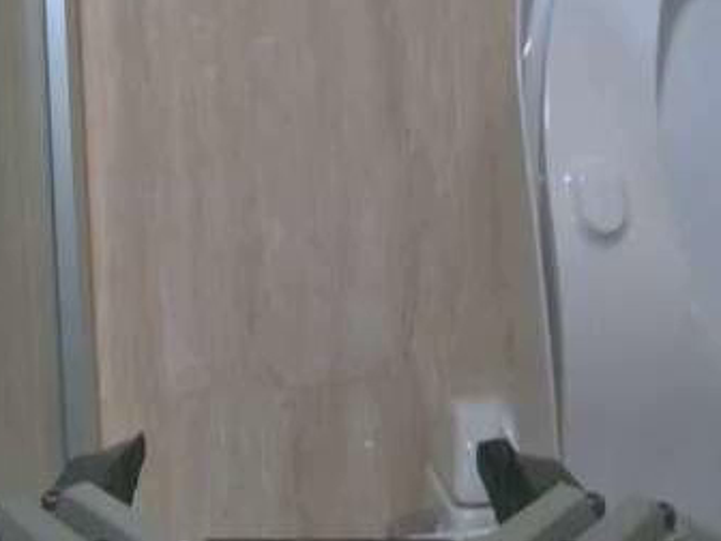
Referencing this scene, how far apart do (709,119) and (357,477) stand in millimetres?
414

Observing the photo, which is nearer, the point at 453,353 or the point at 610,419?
the point at 610,419

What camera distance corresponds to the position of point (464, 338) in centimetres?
77.7

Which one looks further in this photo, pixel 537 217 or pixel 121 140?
pixel 121 140

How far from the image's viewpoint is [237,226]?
0.747 metres

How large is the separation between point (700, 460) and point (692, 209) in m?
0.165

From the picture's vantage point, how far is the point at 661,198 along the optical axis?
0.472 meters

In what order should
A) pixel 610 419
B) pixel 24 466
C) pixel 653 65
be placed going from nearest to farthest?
pixel 610 419 → pixel 653 65 → pixel 24 466

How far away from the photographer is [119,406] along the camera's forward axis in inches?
28.27

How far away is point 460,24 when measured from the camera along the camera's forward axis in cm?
80.2

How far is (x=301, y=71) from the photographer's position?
770 millimetres

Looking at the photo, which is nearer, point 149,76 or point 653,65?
point 653,65

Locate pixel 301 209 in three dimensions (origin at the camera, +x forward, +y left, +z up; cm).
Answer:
(75.9, 6.9, 5.1)

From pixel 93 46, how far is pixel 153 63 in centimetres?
6.9

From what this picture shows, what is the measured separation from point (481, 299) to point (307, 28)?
29.7 cm

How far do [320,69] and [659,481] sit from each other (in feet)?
1.565

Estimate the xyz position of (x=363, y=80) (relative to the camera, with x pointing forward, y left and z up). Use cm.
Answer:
(78.0, 0.1, 16.0)

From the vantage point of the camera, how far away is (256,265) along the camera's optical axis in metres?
0.747

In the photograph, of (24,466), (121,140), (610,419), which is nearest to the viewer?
(610,419)

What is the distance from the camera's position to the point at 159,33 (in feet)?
2.460

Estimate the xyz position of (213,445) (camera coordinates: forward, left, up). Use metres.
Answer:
(0.728, 0.160, -0.139)

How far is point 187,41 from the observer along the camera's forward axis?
2.473 ft

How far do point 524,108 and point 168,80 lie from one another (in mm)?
426
